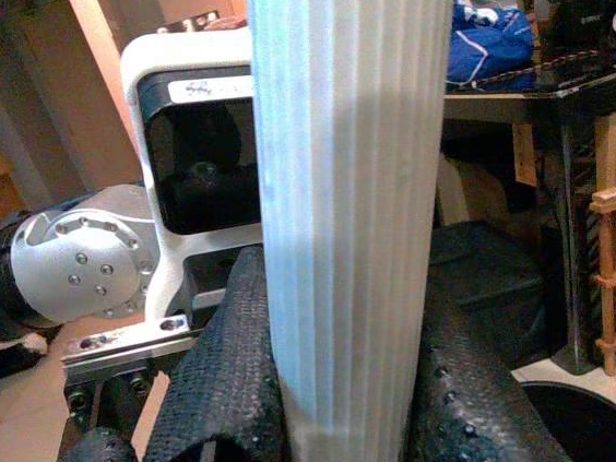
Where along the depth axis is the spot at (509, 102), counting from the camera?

994mm

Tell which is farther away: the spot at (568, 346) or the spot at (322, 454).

the spot at (568, 346)

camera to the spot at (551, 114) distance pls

904mm

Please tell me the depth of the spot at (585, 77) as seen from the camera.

904mm

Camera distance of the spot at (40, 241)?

226mm

